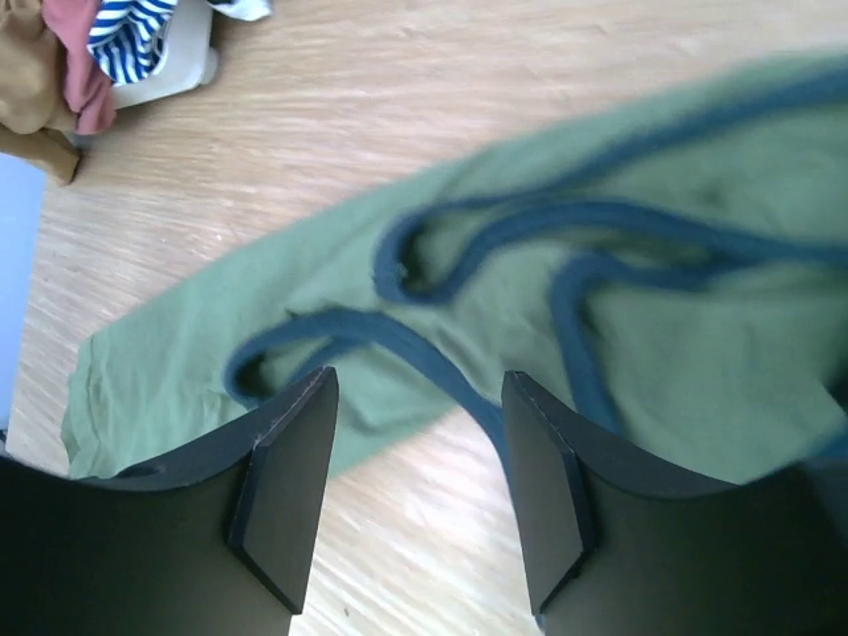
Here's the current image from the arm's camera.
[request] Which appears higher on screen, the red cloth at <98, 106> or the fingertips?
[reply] the red cloth at <98, 106>
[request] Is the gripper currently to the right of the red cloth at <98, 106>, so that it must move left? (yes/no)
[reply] yes
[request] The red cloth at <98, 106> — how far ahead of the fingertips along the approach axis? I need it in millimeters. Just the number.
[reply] 319
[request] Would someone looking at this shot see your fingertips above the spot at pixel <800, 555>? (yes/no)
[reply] yes
